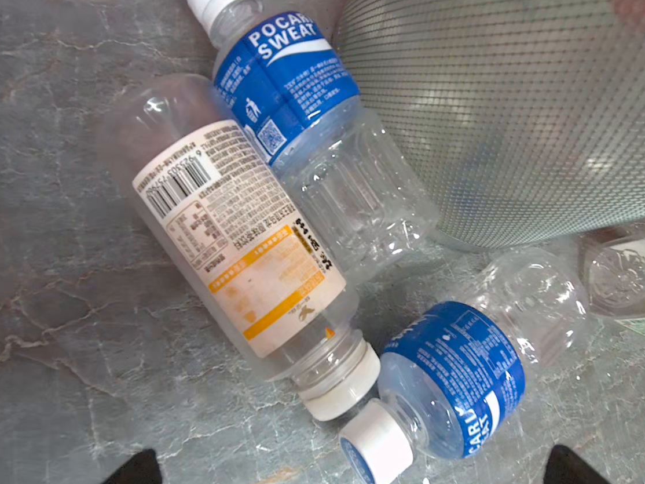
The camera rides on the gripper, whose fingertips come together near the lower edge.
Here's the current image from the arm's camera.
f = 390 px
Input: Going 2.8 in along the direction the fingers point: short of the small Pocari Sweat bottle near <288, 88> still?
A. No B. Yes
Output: B.
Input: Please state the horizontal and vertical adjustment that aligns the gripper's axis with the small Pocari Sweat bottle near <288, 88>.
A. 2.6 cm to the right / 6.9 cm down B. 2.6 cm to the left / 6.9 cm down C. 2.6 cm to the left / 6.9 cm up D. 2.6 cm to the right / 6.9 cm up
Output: C.
